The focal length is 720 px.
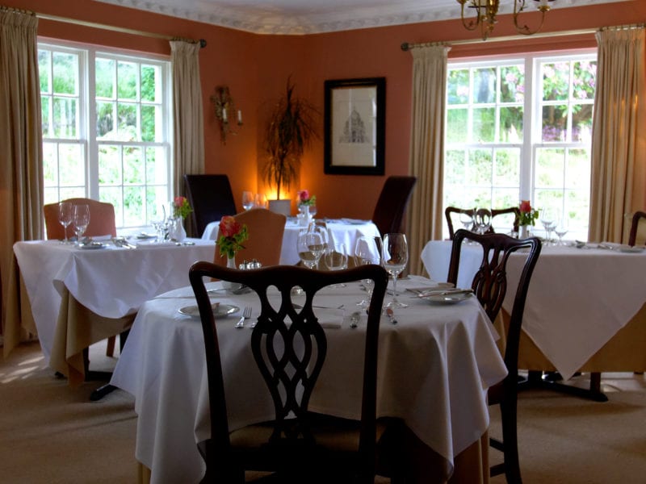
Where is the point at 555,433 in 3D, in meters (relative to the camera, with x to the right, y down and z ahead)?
(1.17, 0.97, 3.62)

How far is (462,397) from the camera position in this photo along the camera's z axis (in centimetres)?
229

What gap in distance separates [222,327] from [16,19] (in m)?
4.20

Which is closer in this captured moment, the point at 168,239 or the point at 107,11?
the point at 168,239

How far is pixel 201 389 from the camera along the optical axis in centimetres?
209

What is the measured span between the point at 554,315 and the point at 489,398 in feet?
4.77

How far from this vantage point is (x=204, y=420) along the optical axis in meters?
2.08

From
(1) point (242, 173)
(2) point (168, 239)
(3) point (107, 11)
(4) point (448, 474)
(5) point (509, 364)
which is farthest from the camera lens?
(1) point (242, 173)

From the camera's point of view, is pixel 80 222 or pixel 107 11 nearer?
pixel 80 222

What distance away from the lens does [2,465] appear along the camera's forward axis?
3.22 m

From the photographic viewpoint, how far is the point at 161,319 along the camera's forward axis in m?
2.32

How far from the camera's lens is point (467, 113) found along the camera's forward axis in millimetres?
6918

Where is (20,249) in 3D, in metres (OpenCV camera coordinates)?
(-1.82, 0.05, 4.33)

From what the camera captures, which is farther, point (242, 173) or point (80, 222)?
point (242, 173)

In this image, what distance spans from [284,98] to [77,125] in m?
2.26

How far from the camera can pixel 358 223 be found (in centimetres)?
605

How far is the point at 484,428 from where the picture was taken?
2.29 metres

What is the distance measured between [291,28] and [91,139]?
2.51m

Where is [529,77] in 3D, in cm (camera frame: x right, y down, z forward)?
(187, -149, 652)

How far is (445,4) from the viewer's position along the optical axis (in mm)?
6668

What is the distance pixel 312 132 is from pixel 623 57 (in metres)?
3.11

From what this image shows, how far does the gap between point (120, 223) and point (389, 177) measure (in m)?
2.49

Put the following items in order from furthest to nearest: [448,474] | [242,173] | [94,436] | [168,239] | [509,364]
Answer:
[242,173] > [168,239] > [94,436] > [509,364] > [448,474]
